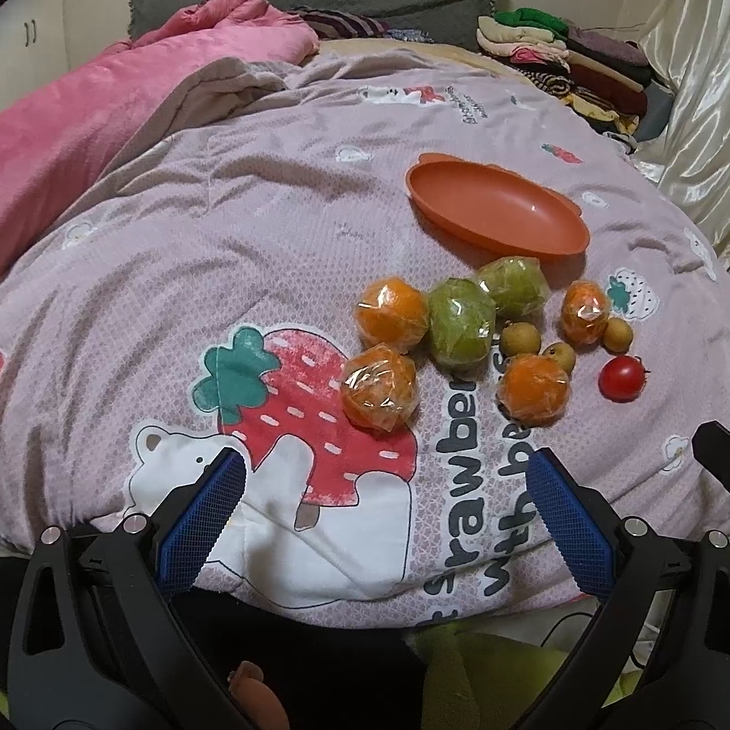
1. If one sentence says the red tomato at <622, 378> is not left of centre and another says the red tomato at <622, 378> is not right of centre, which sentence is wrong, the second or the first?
The second.
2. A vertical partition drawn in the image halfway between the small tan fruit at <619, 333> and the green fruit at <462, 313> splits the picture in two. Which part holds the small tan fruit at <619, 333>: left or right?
Right.
